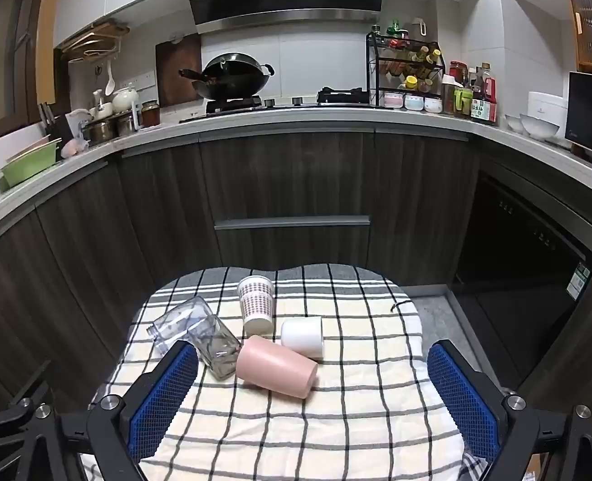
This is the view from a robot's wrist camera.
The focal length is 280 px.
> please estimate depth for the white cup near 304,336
0.411 metres.
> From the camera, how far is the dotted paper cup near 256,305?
0.485 metres.
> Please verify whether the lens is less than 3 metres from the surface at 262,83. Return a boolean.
True
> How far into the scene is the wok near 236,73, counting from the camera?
0.927 metres.
